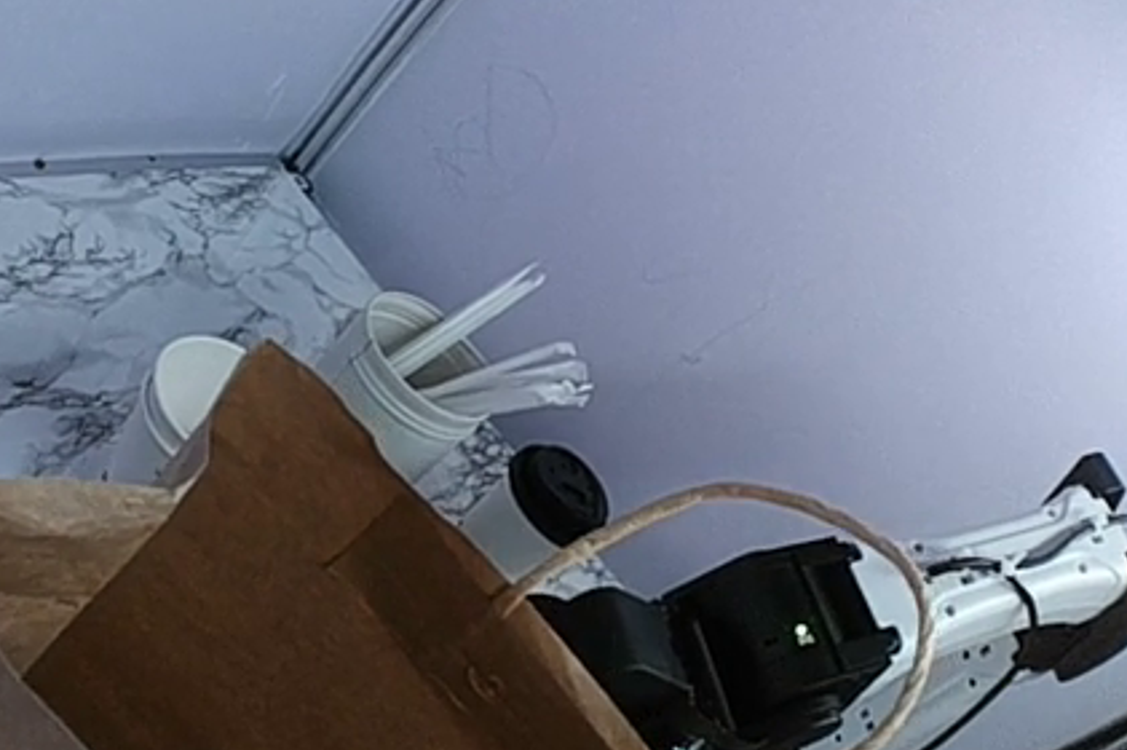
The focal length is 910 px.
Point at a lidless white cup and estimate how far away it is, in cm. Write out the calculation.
Position in the image: (410, 429)
Edge pixels: (354, 323), (462, 438)
Size in the image = sqrt((462 - 354)^2 + (438 - 323)^2) = 158 px
Physical size: about 9.8 cm
Distance = focal length * physical size / size in the image = 910 * 9.8 / 158 = 56.4 cm
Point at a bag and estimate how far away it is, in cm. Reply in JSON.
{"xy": [274, 673], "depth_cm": 24.1}
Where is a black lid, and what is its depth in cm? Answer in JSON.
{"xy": [560, 496], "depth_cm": 63.9}
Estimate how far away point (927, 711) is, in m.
0.503
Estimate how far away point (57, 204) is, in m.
0.662
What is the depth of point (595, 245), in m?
0.861
